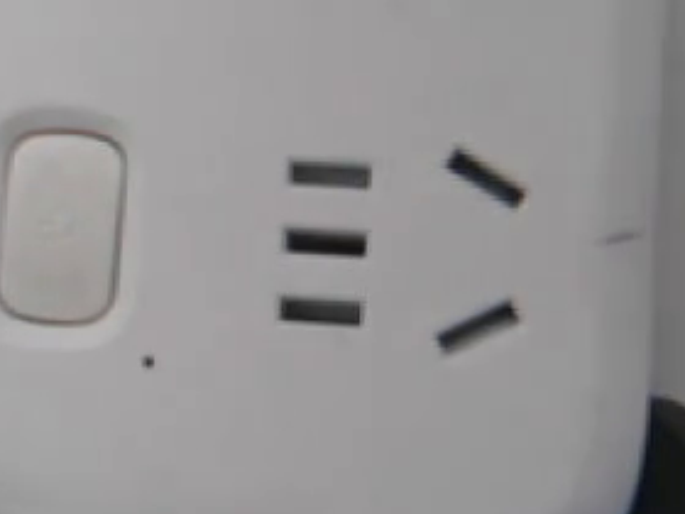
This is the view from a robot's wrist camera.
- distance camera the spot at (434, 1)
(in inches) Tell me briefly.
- The estimated depth of the spot at (434, 1) from the camera is 4.4 inches.
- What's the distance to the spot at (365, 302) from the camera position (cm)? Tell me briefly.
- The spot at (365, 302) is at a depth of 11.0 centimetres.
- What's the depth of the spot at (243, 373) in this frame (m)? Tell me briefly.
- From the lens, the spot at (243, 373) is about 0.109 metres away.
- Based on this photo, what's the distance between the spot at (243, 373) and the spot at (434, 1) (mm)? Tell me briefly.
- The Euclidean distance from the spot at (243, 373) to the spot at (434, 1) measures 39 millimetres.
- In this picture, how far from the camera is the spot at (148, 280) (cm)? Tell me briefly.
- The camera is separated from the spot at (148, 280) by 11.0 centimetres.
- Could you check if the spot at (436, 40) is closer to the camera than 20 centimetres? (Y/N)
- Y.
